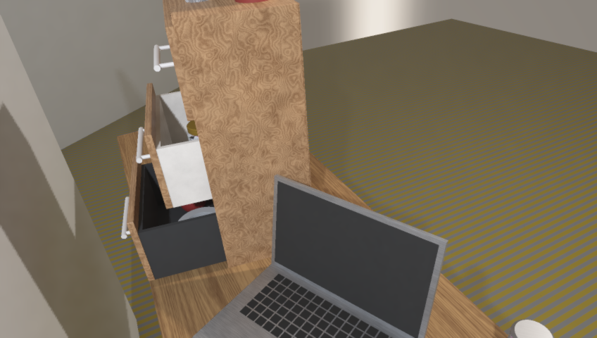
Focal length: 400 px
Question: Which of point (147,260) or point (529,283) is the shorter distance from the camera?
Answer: Depth-wise, of point (147,260) and point (529,283), the nearer is point (147,260).

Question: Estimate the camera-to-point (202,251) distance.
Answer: In camera coordinates, point (202,251) has a depth of 0.827 metres.

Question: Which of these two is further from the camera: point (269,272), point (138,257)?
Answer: Comparing how far point (269,272) and point (138,257) are from the camera, the farther is point (138,257).

